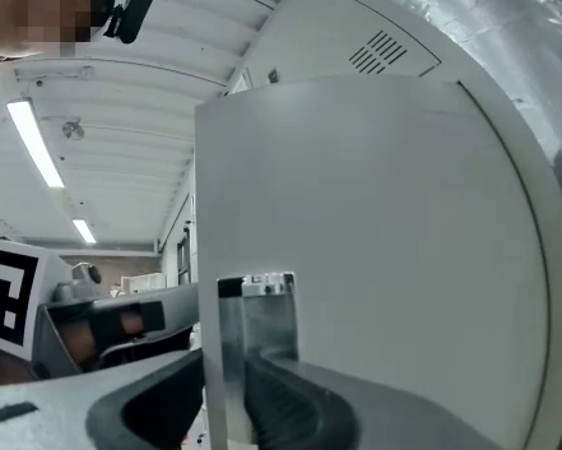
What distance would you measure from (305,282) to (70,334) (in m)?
0.151

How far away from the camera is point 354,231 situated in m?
0.108

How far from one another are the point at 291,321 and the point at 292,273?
2.6 centimetres

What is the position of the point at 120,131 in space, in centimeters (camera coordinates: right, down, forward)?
(-148.5, -100.5, 143.5)

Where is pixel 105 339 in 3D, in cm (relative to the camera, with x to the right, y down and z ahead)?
(-11.3, 7.3, 7.8)

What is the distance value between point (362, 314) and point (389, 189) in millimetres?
70

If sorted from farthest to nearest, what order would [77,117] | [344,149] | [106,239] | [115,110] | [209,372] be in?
[106,239] > [115,110] > [77,117] > [344,149] > [209,372]

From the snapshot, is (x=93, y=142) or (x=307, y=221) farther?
(x=93, y=142)

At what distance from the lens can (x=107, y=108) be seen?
117.6 centimetres

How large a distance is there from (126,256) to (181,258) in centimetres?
154.4

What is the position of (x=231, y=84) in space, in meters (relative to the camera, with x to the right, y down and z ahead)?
(-0.336, -1.153, 1.412)

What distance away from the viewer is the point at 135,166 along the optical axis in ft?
6.273

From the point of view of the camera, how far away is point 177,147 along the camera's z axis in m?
1.910

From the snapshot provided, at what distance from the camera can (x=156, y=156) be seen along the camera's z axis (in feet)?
6.238

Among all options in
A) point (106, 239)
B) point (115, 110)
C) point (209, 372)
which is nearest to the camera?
point (209, 372)

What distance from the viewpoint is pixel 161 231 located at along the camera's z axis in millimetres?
3694

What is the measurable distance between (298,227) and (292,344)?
65mm

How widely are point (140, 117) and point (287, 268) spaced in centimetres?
209.7

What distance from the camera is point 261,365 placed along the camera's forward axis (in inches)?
3.21

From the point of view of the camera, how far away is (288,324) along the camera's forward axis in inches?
3.83

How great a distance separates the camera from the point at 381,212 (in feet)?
0.356

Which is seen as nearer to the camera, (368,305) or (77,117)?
(368,305)
